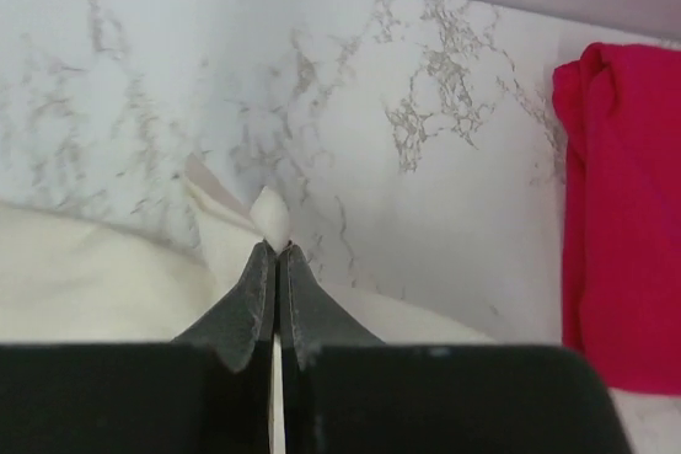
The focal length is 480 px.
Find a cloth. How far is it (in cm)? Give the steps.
Location: (616, 97)
Opposite edges: (617, 46), (617, 386)
Apparent size = 386 - 46 = 340 px
True size ≈ 20.6 cm
Distance from the camera = focal length * true size / apparent size = 480 * 20.6 / 340 = 29.1 cm
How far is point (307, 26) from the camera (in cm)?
34.1
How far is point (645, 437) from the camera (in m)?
0.29
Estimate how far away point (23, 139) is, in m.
0.32
